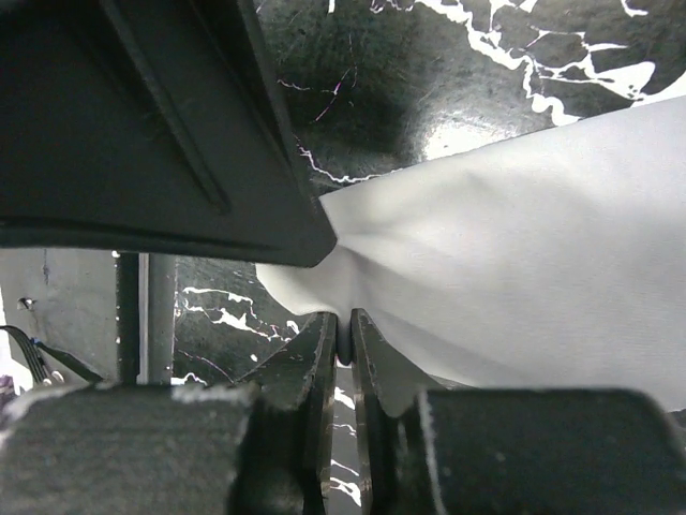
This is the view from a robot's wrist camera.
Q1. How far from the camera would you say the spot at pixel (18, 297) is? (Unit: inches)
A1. 11.1in

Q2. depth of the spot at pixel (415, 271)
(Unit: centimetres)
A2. 14.7cm

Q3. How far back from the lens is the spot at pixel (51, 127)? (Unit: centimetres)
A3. 7.0cm

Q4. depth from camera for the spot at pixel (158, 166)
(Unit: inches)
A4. 3.3in

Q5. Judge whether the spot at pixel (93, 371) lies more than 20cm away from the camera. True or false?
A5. true

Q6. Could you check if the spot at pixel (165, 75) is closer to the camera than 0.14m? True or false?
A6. true

